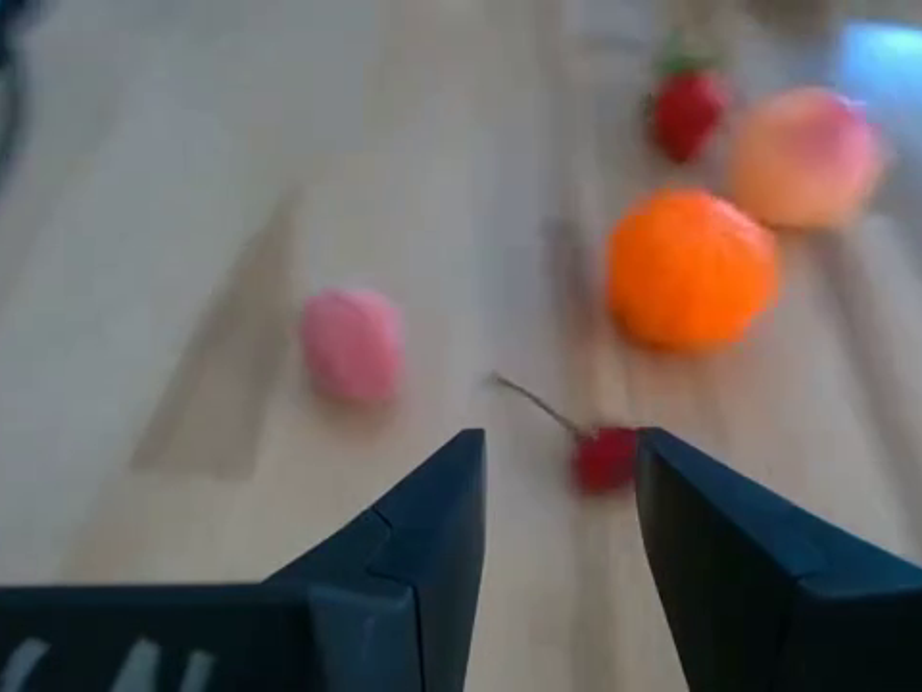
The fingertips would draw level with the stemmed cherry at (607,458) after a forward move of 5.7 cm.
The in-plane displacement between the gripper axis and the strawberry at (686,112) amounts to 6.3 cm to the right and 5.6 cm up.
The remaining forward travel before the fingers are even with the strawberry at (686,112) is 17.7 cm.
To be in line with the stemmed cherry at (607,458), the fingertips should slide 1.8 cm to the right.
